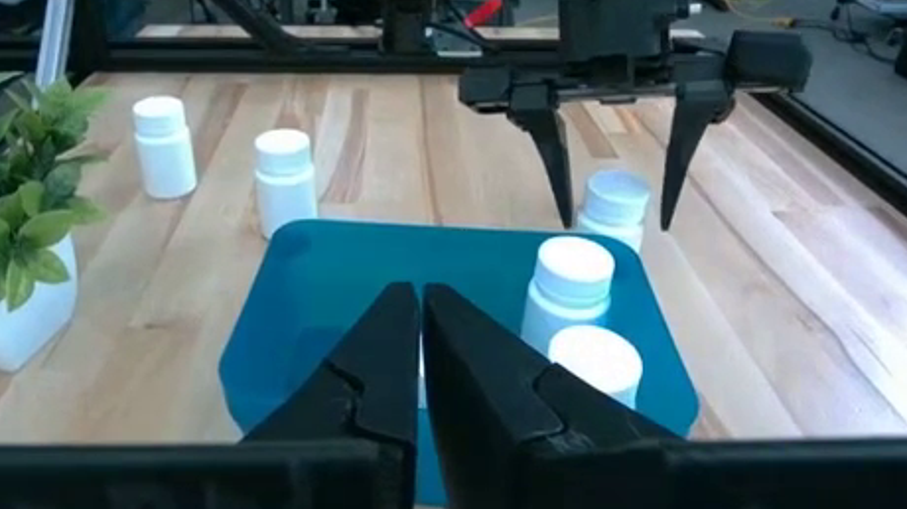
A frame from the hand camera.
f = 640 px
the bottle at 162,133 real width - 1.5 inches
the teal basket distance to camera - 13.7 inches
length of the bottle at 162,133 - 3.0 inches
